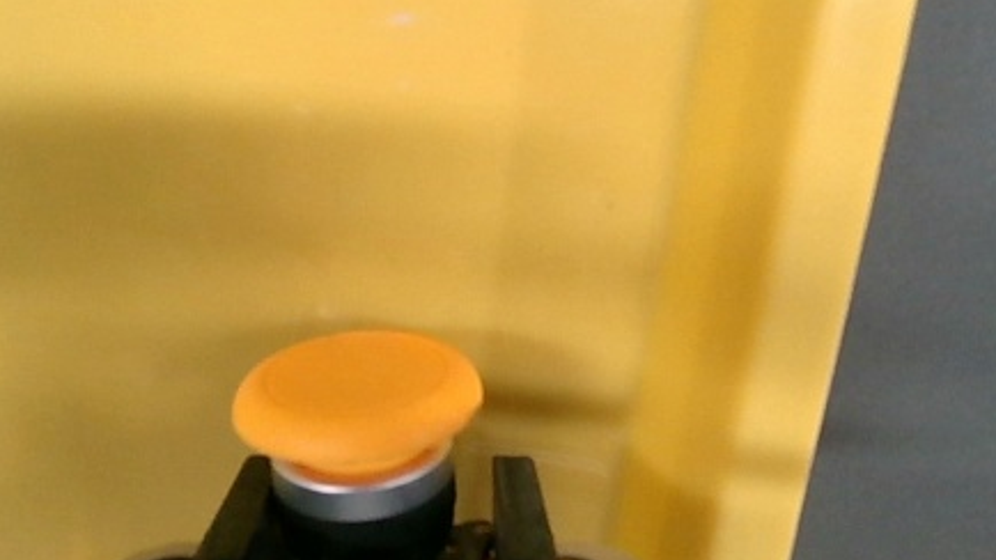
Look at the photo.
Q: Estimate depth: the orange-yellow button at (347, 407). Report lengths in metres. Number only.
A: 0.129
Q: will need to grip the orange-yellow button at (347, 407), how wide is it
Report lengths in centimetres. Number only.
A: 3.7
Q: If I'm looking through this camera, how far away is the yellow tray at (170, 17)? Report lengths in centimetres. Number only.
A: 15.9
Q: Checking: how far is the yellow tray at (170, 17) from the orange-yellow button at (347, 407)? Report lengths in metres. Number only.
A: 0.078
